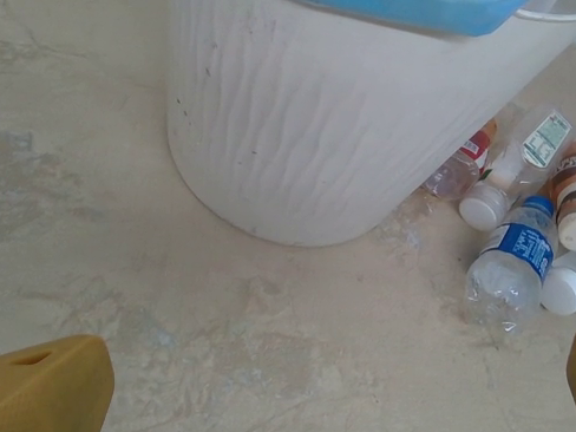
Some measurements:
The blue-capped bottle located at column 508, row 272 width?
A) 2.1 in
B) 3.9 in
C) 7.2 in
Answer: A
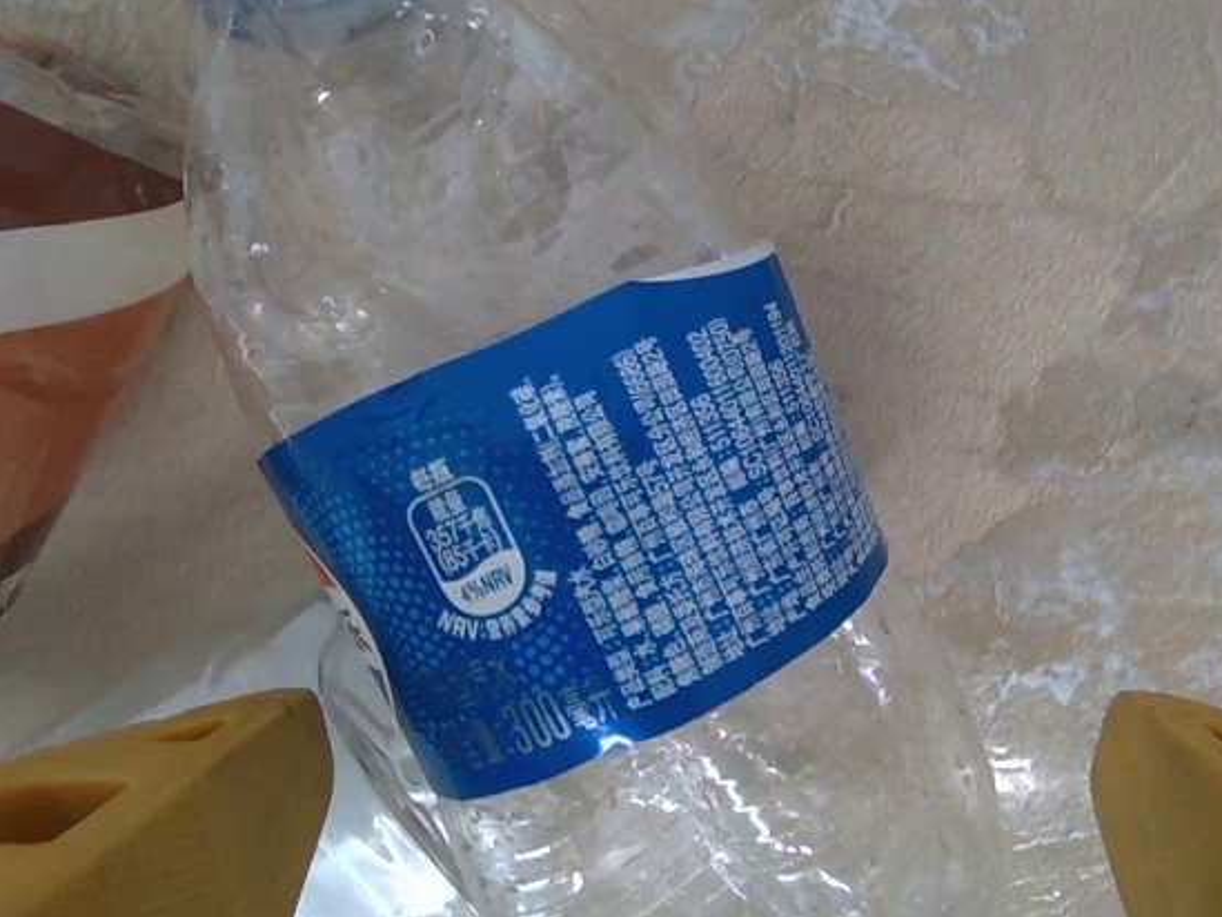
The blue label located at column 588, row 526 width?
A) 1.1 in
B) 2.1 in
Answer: B
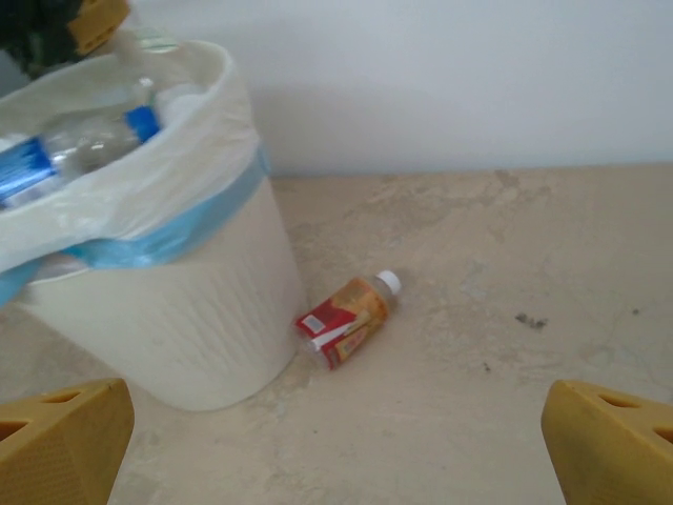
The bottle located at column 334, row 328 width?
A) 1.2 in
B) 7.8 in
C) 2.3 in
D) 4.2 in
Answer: C
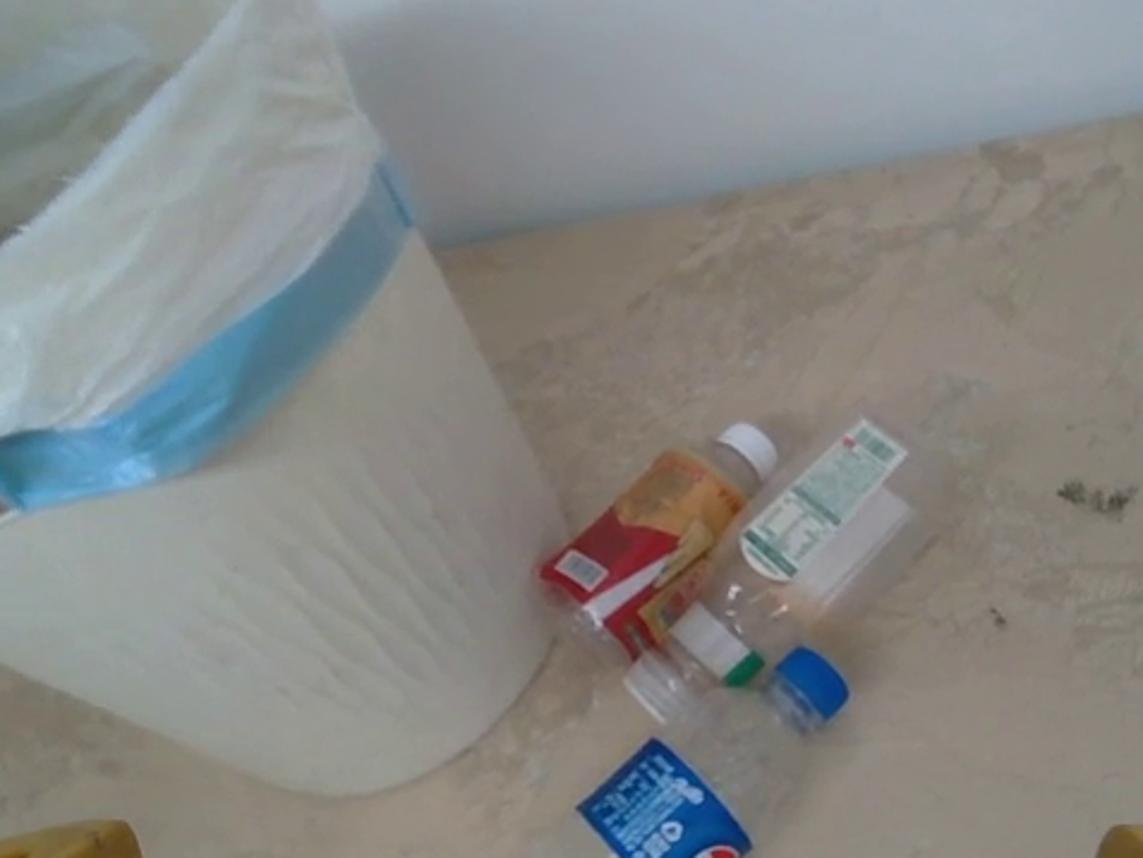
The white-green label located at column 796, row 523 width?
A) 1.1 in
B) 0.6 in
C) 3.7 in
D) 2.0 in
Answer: A
